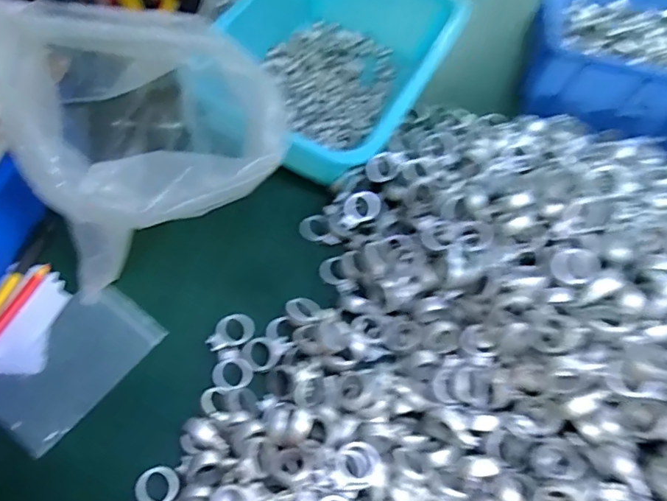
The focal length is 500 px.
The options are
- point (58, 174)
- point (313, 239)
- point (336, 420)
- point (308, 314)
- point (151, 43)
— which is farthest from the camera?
point (313, 239)

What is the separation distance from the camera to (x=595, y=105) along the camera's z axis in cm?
53.5

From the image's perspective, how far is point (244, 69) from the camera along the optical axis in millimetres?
320

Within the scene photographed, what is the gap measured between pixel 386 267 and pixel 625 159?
0.208 metres

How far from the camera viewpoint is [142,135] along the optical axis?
0.449 metres

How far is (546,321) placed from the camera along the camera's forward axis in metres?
0.362

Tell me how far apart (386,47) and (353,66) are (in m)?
0.047

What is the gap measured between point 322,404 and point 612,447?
0.627ft

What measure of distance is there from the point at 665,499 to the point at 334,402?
209 mm

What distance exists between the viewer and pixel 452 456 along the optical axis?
35.3 cm

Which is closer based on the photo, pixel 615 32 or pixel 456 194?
pixel 456 194

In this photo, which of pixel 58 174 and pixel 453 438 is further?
pixel 453 438

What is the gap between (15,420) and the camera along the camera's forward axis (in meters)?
0.328

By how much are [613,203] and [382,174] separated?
0.175 metres

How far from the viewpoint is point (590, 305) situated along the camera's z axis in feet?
1.174

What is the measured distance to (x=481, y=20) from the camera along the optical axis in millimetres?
717

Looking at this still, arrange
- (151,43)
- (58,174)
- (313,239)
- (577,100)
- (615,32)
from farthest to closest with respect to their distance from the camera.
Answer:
1. (615,32)
2. (577,100)
3. (313,239)
4. (151,43)
5. (58,174)

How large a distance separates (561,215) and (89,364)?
1.205ft

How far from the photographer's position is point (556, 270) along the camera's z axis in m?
0.373

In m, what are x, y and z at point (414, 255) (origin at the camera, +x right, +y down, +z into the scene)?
(0.063, 0.005, 0.417)

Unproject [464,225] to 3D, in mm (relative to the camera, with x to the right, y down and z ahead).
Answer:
(99, -19, 413)

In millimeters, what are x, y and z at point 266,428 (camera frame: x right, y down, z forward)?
(-47, 122, 333)

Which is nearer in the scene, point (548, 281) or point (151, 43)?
point (151, 43)
